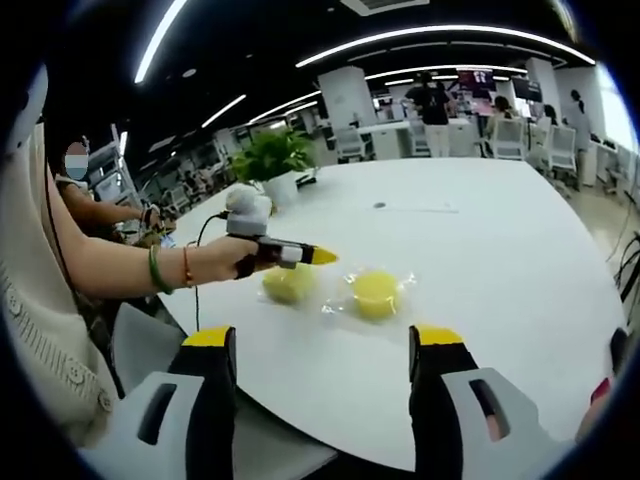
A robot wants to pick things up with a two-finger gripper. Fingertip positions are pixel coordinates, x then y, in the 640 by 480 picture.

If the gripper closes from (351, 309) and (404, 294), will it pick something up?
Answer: Yes

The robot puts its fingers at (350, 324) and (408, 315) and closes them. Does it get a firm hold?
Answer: No

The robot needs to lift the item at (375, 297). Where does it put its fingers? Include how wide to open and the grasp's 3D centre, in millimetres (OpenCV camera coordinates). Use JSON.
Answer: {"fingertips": [[349, 302], [402, 292]], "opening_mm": 90, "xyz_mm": [90, 100, 332]}

